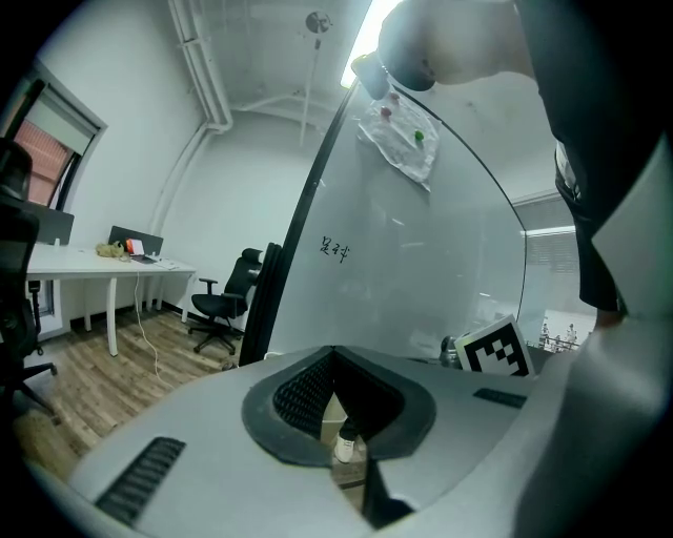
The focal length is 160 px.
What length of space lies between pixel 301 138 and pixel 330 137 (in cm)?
270.3

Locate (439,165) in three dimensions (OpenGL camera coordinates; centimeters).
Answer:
(27.0, 26.5, -32.0)

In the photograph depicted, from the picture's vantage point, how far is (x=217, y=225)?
6.030 feet

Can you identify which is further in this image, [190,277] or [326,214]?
[190,277]

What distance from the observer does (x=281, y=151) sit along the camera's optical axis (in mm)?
2048

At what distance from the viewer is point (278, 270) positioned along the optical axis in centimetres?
22.3

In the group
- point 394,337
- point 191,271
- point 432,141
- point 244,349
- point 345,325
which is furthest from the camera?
point 191,271

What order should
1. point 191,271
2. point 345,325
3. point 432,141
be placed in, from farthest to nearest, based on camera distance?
point 191,271
point 432,141
point 345,325

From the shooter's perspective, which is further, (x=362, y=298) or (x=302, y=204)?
(x=362, y=298)

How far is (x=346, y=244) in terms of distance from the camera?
0.254m

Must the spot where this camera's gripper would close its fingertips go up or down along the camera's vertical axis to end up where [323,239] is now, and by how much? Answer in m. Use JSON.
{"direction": "up", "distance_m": 0.099}

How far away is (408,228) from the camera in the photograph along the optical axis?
289mm

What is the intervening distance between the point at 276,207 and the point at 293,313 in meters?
2.165

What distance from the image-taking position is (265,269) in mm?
213

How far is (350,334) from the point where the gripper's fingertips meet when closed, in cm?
16.1

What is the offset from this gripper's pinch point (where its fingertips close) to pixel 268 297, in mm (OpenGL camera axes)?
(-102, 11, -109)

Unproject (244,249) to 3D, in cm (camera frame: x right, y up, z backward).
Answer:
(-118.4, 25.2, -193.9)

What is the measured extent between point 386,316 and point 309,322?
0.460ft

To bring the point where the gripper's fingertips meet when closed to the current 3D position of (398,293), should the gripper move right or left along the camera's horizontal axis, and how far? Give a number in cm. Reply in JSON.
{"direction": "right", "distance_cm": 11.3}

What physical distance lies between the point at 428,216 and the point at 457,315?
0.267 metres

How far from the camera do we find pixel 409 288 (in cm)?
29.1

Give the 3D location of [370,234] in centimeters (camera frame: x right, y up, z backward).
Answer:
(6.4, 5.8, -26.6)

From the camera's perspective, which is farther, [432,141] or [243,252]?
[243,252]

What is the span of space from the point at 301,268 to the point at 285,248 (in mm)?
38

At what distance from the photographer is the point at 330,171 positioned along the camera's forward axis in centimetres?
24.5

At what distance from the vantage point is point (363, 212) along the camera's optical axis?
26.1 cm

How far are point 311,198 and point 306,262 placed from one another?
4.03 inches
